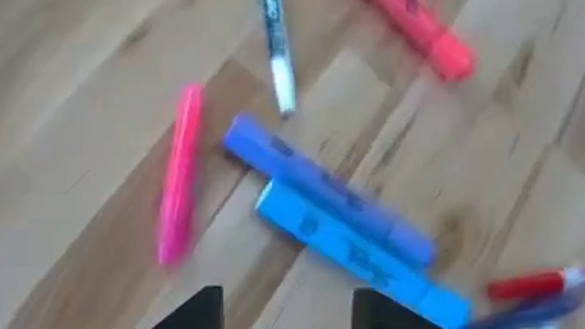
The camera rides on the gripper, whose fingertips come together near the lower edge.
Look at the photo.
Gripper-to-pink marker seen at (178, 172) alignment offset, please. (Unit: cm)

left by 4.4 centimeters, up by 0.3 centimeters

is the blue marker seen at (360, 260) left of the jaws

no

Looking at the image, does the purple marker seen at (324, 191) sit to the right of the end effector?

yes

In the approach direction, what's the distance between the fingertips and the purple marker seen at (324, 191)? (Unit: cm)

13.2 centimeters

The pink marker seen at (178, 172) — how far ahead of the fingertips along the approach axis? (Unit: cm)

12.5 centimeters

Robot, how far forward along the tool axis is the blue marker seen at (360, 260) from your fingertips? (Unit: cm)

11.9 centimeters

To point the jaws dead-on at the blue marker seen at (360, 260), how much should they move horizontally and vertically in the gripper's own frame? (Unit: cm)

right by 4.2 centimeters, down by 3.9 centimeters

